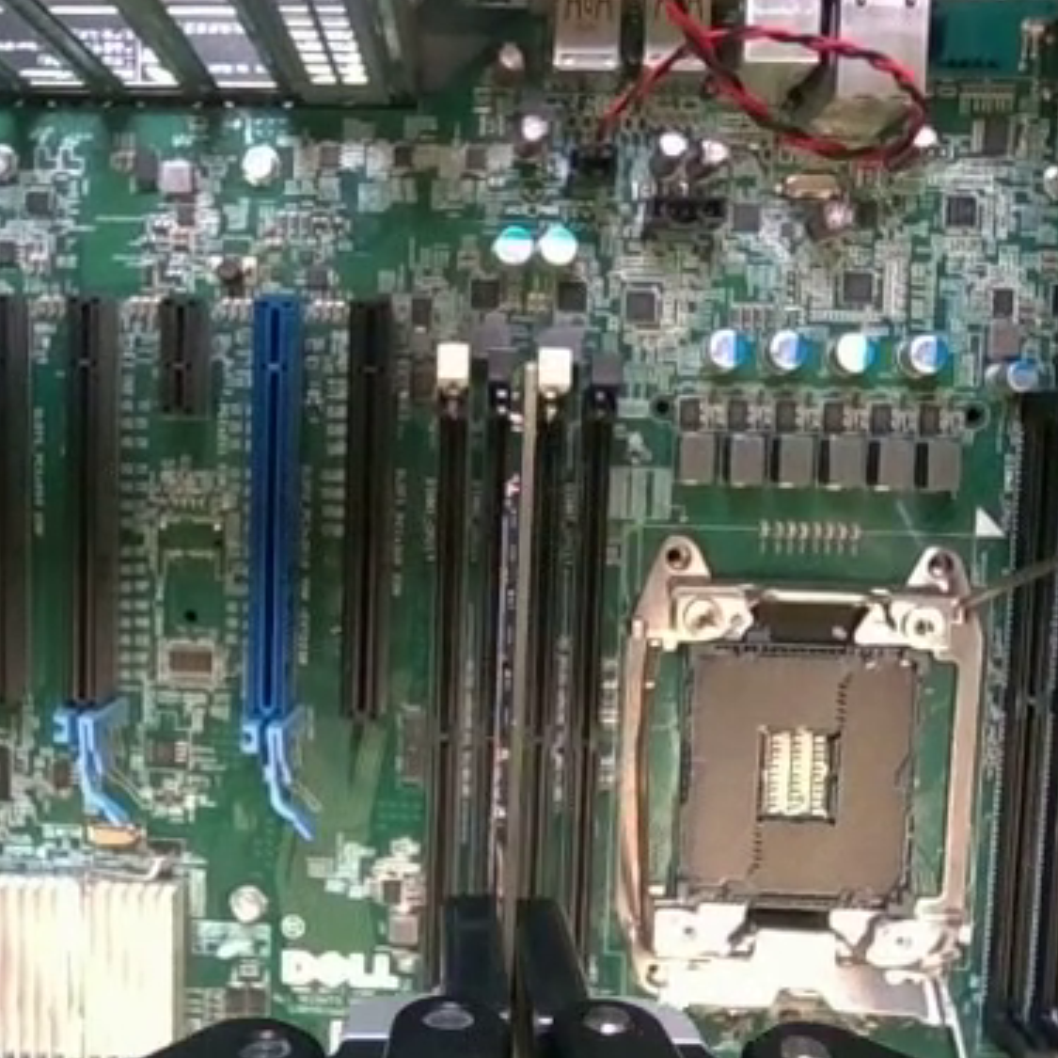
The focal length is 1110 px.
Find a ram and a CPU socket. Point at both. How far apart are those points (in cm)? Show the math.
Ram: at (520, 670), depth ≈ 24.5 cm
CPU socket: at (797, 768), depth ≈ 24.5 cm
Offset across the image ≈ 6.5 cm
Depth offset = 24.5 - 24.5 = 0.0 cm
Straight-line distance = sqrt(offset across the image^2 + depth offset^2) = sqrt(6.5^2 + 0.0^2) = 6.5 cm
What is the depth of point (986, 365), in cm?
23.8
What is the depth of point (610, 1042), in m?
0.098
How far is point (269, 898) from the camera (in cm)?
25.4
